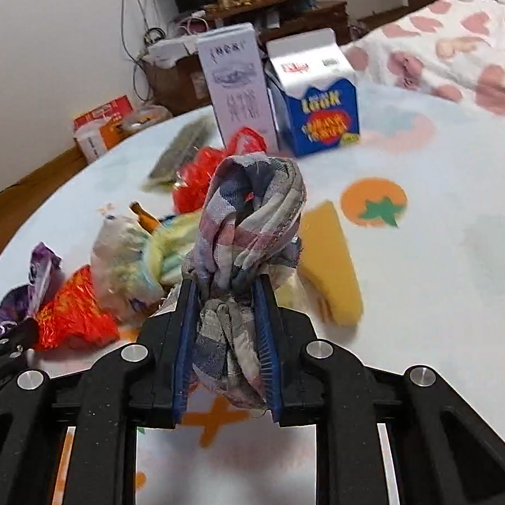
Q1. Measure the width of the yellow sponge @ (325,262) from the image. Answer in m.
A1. 0.030 m

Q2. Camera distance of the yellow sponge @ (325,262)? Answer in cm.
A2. 18.9 cm

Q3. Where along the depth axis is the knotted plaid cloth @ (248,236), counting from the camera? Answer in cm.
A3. 10.9 cm

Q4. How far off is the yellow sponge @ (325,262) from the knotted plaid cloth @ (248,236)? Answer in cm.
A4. 9.8 cm

